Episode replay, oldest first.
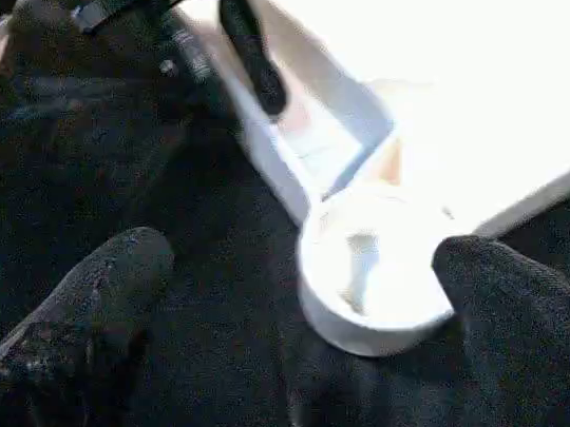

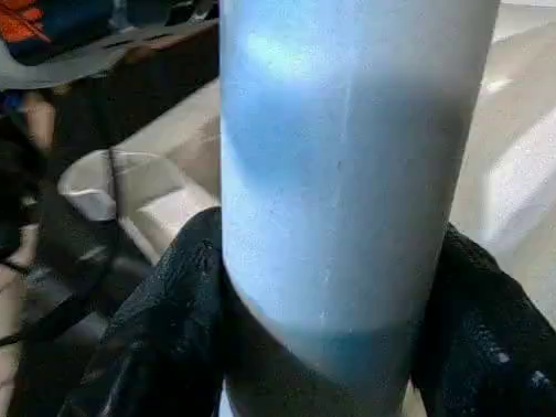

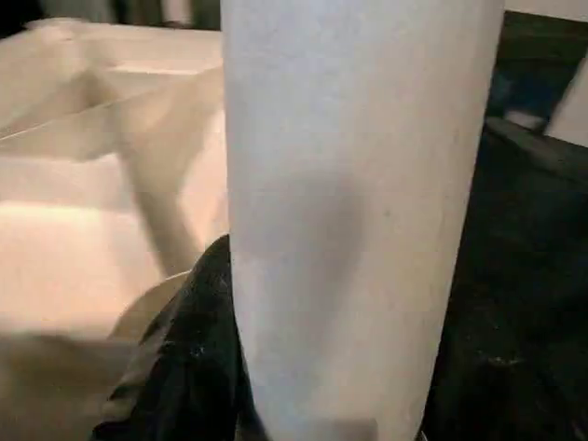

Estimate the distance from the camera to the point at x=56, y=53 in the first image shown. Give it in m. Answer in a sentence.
As far as I can tell, the point at x=56, y=53 in the first image shown is 0.275 m from the camera.
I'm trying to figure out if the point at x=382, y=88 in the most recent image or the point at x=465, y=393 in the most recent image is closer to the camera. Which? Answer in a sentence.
From the camera's viewpoint, the closer of the point at x=382, y=88 in the most recent image and the point at x=465, y=393 in the most recent image is the point at x=382, y=88 in the most recent image.
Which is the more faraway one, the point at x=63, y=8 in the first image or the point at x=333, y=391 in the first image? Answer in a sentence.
Between the point at x=63, y=8 in the first image and the point at x=333, y=391 in the first image, the more distant from the lens is the point at x=63, y=8 in the first image.
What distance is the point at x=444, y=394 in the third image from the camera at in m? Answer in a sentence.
The estimated depth of the point at x=444, y=394 in the third image from the camera is 0.070 m.
